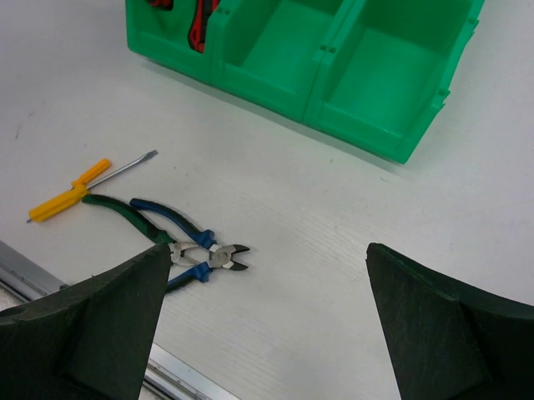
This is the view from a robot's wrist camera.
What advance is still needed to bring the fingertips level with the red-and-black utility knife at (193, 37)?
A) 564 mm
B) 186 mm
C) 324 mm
C) 324 mm
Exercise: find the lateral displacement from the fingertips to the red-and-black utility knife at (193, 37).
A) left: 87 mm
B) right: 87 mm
A) left: 87 mm
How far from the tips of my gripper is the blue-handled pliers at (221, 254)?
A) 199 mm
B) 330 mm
A) 199 mm
